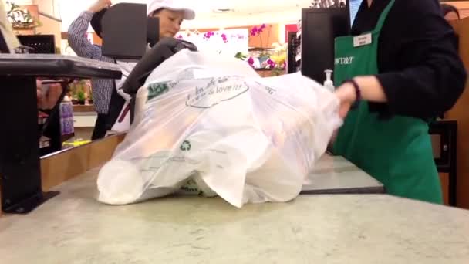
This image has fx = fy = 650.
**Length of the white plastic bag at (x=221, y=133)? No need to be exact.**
450 mm

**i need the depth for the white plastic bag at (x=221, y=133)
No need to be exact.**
1175 mm

